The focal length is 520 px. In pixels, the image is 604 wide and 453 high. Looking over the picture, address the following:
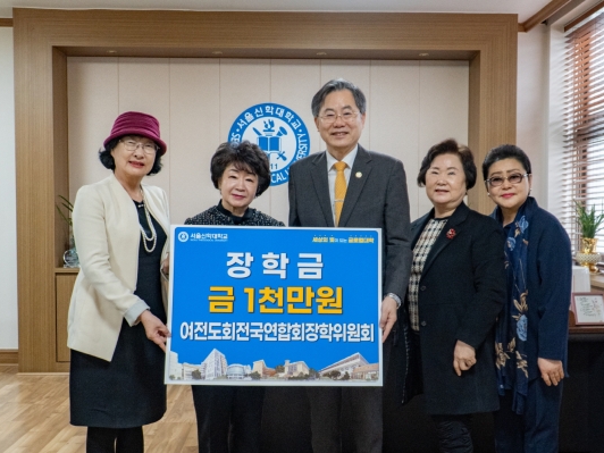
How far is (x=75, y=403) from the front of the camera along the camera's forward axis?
165 cm

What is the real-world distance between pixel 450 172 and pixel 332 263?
0.51 meters

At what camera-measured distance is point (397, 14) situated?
3.93m

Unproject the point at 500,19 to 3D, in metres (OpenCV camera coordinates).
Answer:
(1.51, -1.57, 3.91)

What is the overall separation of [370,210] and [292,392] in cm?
101

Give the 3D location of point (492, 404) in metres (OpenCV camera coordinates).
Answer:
(0.61, 0.57, 1.64)

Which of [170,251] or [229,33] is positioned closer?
[170,251]

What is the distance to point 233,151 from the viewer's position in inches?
67.8

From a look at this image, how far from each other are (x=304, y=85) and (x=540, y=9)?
6.18ft

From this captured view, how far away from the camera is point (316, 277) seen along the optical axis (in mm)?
1559

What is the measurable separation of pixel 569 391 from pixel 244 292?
1.54 m

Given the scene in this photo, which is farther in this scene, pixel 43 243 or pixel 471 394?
pixel 43 243

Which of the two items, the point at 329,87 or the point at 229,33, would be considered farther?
the point at 229,33

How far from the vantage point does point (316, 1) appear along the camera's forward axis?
12.4ft

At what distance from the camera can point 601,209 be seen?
3661 millimetres

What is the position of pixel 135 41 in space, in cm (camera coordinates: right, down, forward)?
(-125, -140, 394)

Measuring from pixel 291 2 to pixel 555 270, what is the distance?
9.60ft

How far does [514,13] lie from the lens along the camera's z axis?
3930mm

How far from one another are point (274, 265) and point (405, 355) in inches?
22.8

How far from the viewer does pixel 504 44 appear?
12.9ft

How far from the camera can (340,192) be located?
1.67m
